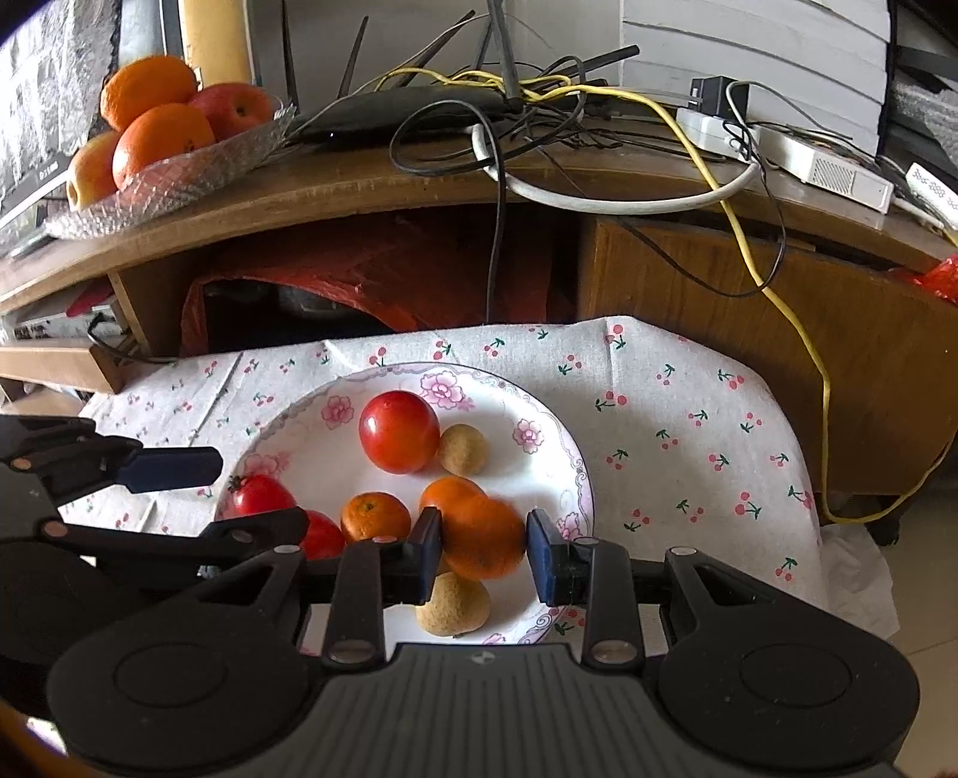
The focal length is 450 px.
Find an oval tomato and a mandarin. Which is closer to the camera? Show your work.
Oval tomato: pixel (397, 422), depth ≈ 21.5 cm
Mandarin: pixel (484, 536), depth ≈ 13.1 cm
Comparison: 13.1 < 21.5
Closer: mandarin
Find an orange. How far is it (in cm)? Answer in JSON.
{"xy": [374, 514], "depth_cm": 19.1}
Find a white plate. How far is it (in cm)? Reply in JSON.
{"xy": [311, 447], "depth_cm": 24.2}
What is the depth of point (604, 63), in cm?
35.1
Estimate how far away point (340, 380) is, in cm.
25.1
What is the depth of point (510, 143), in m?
0.240
